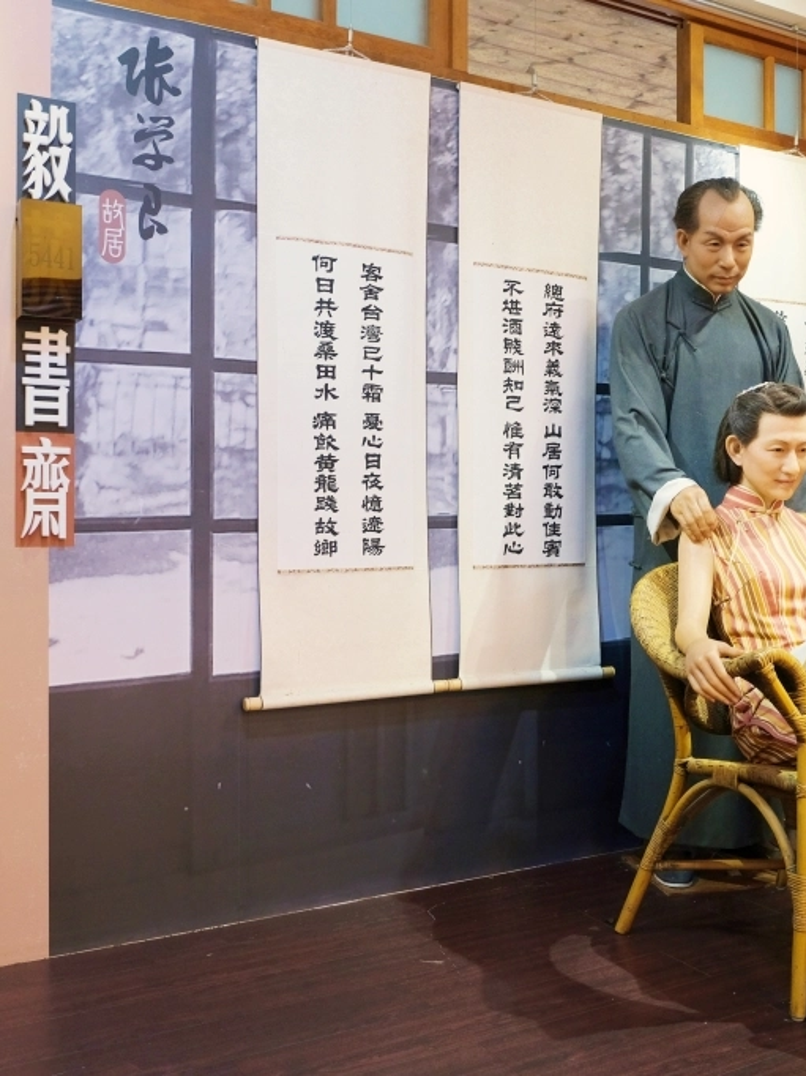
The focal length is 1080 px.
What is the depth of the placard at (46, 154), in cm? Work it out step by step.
Edge pixels: (46, 97), (46, 200)
Physical size ≈ 19.7 cm
Size in pixels = 200 − 97 = 103 px
Depth = focal length × physical size / size in pixels = 1080 × 19.7 / 103 = 206.6 cm
